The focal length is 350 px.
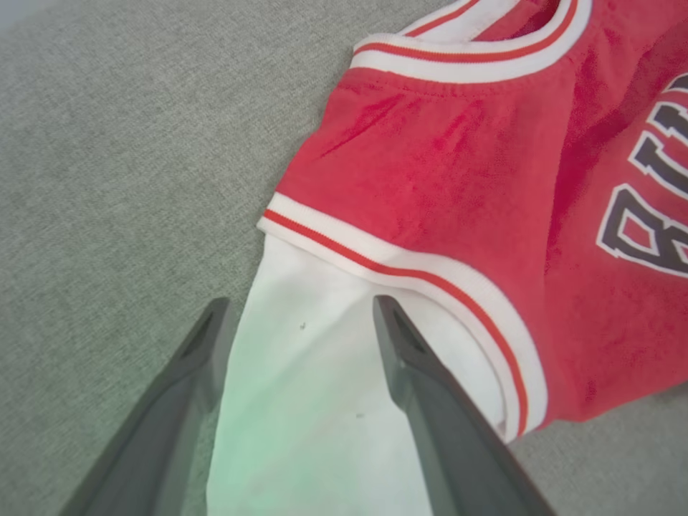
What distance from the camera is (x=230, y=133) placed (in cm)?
16.2

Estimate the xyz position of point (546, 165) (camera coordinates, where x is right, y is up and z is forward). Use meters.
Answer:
(0.086, 0.040, 0.158)

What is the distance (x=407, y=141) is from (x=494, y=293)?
0.248 ft

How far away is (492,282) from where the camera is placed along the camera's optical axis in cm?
13.4

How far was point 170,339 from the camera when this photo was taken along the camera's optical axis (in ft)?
0.464

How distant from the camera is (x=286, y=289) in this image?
0.154m

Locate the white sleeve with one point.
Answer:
(310, 430)

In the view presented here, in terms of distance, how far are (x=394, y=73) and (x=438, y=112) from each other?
0.097 ft

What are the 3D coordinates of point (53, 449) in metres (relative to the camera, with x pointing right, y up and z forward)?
(-0.114, -0.076, 0.127)

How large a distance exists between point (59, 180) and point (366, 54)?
15.6cm

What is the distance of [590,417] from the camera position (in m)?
0.154

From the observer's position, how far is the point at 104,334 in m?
0.137

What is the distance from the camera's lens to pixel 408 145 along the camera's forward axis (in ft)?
0.527

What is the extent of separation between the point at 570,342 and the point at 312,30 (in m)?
0.195

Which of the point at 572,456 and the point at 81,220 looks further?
the point at 572,456

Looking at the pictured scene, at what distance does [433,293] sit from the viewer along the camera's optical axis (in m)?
0.134
